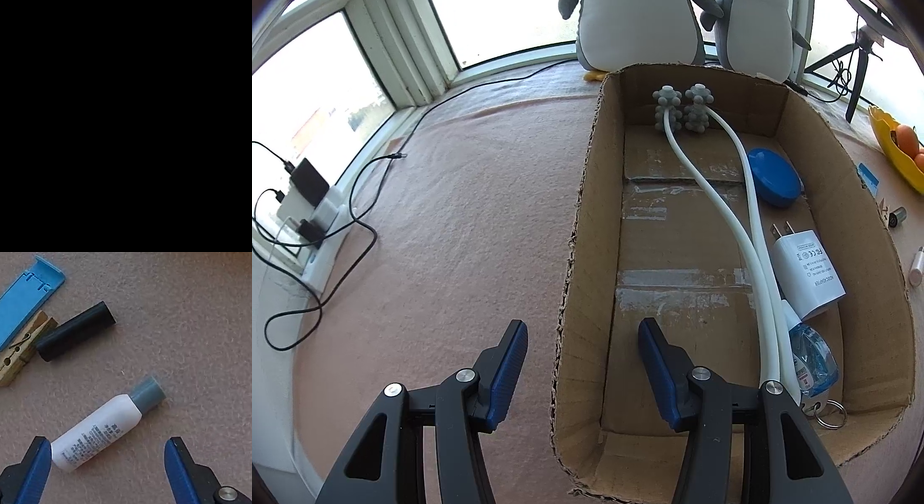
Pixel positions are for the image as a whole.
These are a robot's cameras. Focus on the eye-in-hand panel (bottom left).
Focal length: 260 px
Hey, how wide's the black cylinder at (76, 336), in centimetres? 1.7 centimetres
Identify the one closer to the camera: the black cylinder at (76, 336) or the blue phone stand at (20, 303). the black cylinder
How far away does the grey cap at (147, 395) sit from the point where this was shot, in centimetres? 13.6 centimetres
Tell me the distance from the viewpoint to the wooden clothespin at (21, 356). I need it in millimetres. 168 millimetres
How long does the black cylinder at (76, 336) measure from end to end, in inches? 2.0 inches
